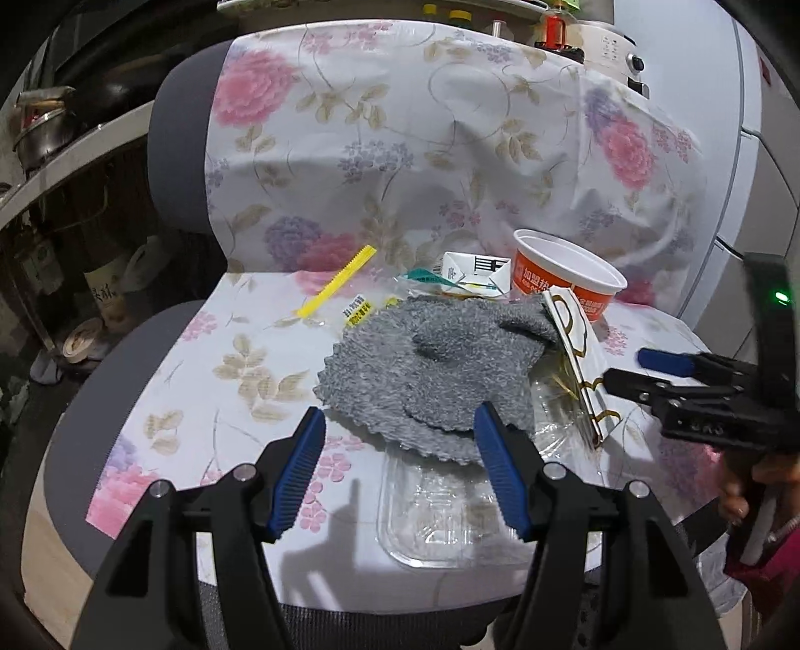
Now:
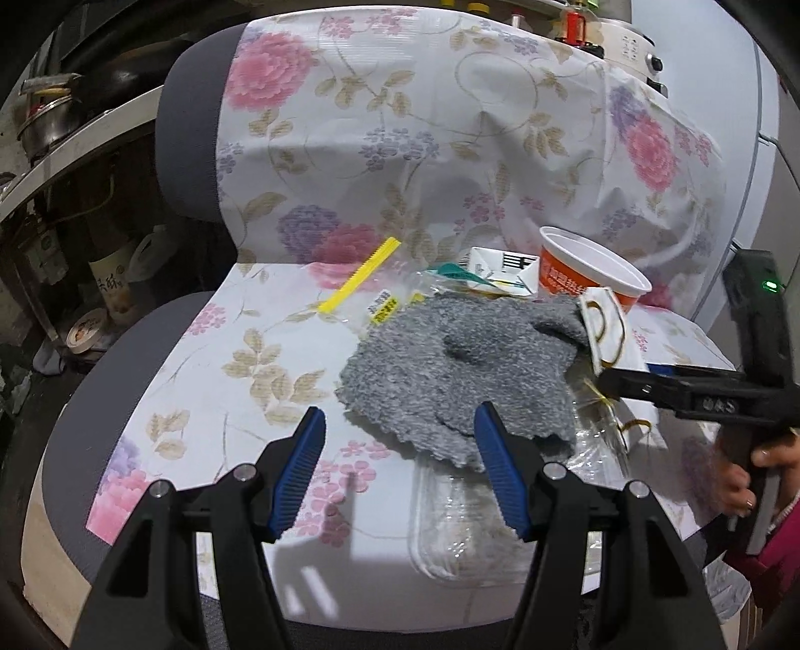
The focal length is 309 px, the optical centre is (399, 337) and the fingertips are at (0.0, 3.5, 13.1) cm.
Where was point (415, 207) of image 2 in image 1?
[392, 216]
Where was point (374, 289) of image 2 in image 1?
[350, 294]
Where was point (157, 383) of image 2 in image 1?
[152, 386]
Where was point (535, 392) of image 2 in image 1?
[496, 386]
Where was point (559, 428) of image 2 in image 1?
[516, 418]
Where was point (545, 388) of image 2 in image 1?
[505, 382]
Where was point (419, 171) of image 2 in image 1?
[394, 181]
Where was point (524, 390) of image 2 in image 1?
[486, 384]
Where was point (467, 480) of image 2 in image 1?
[436, 470]
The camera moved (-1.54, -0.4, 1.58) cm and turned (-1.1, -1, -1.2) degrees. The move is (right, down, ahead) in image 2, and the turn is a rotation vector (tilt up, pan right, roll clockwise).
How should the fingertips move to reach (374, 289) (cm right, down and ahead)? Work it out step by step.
Match in image 1: (350, 294)
Lens distortion: small
Corrected for the turn = (350, 294) rotated by (1.1, 1, 1.2) degrees = (356, 287)
Disparity in x = 356 - 374 = -18 px
Pixels from centre = 356 - 399 = -43 px
Depth = (focal length * move right - pixels from centre * move ahead) / disparity = (309 * (-1.54) - (-43) * 1.58) / (-18) = (-475.86 - (-67.94)) / (-18) = -407.92 / (-18) = 22.7 cm
Right of the camera = (x - centre x) * depth / focal length = (374 - 399) * 22.7 / 309 = -1.8 cm
Down from the camera = (y - centre y) * depth / focal length = (289 - 337) * 22.7 / 309 = -3.5 cm
From the fingertips = (right, down, depth) - fingertips = (-1.8, -3.5, 22.7) - (0.0, 3.5, 13.1) = (-1.8, -7.0, 9.6) cm
Would the fingertips close on that exact spot? no
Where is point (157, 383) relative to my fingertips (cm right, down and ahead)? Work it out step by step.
Match in image 1: (152, 386)
Lens distortion: too large to triangulate
Estimated depth ~ 20.5 cm
Right of the camera ~ -21.0 cm
Down from the camera ~ 4.0 cm
From the fingertips = (right, down, depth) - fingertips = (-21.0, 4.0, 20.5) - (0.0, 3.5, 13.1) = (-21.0, 0.5, 7.4) cm
Would the fingertips close on that exact spot? no
